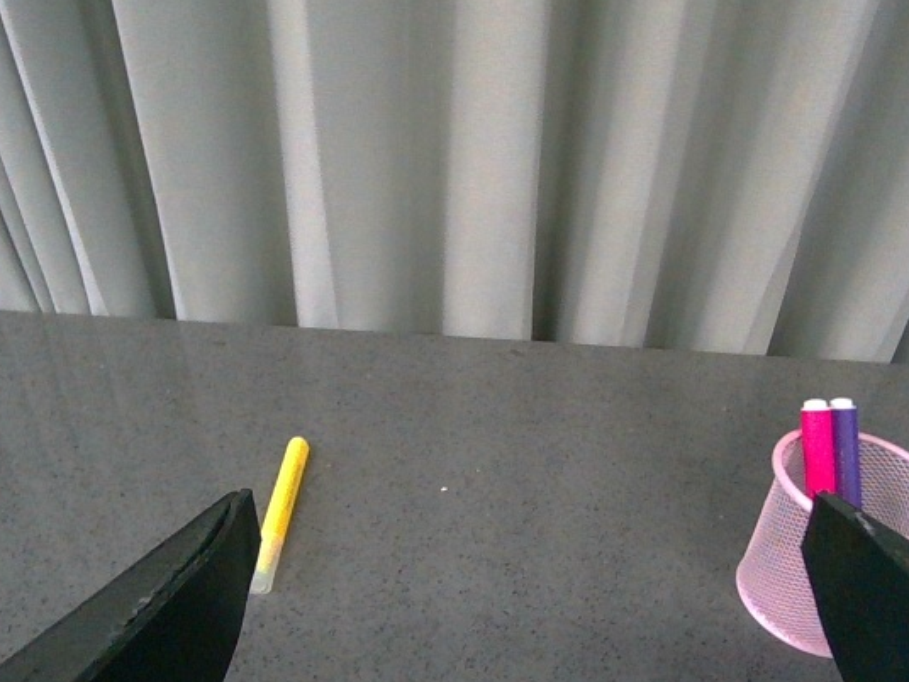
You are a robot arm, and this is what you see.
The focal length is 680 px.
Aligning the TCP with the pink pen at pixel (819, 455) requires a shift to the right.
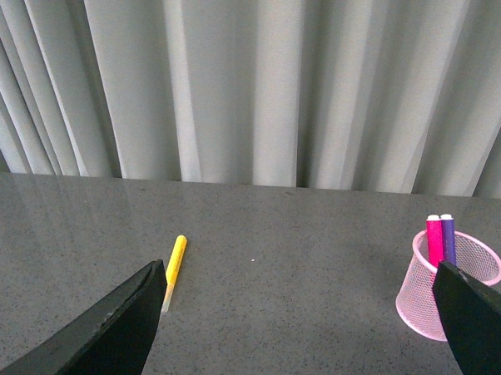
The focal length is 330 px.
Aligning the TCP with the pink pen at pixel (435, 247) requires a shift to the right.
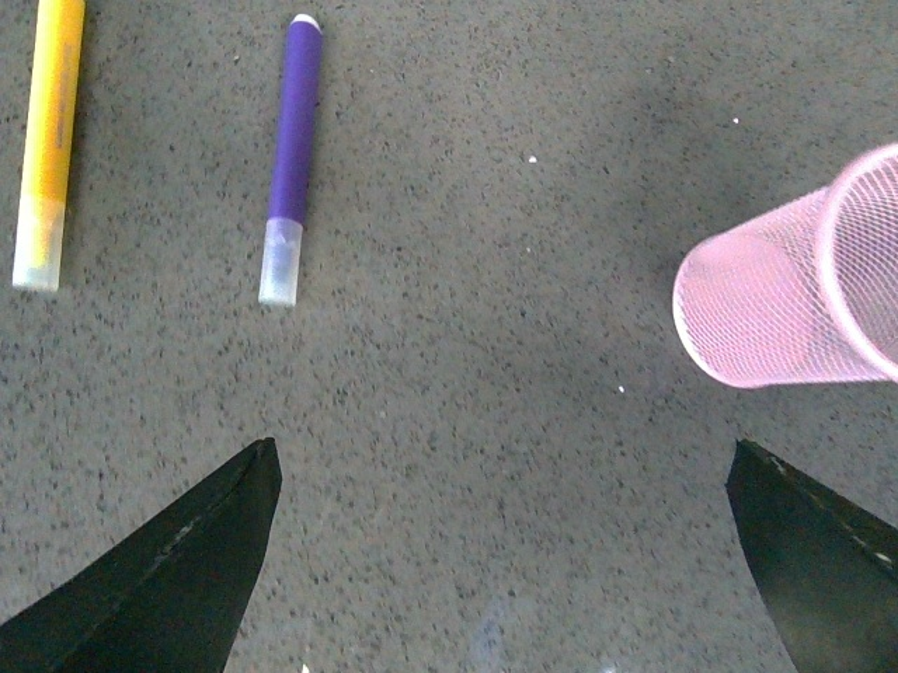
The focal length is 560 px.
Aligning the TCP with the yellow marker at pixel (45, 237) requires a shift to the left.
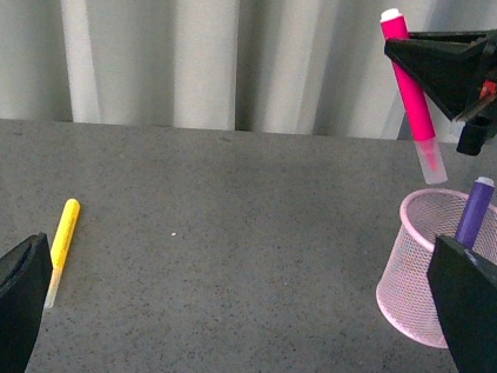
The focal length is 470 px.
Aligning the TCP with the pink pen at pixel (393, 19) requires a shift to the right.
